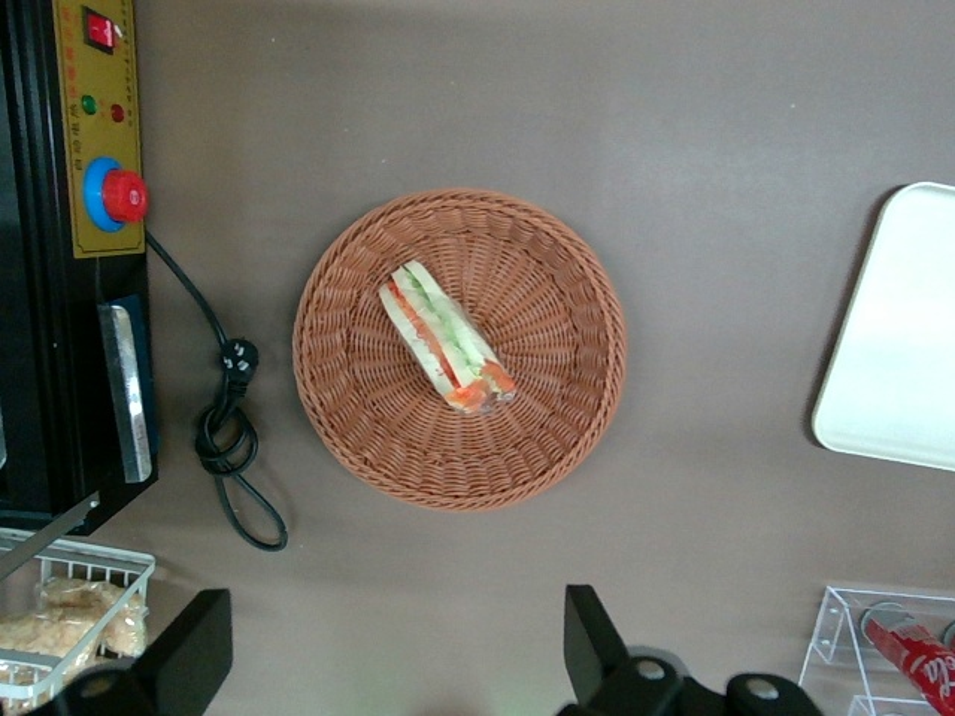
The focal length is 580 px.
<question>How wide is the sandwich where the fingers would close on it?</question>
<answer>5.0 centimeters.</answer>
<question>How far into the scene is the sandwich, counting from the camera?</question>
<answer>46.2 centimeters.</answer>
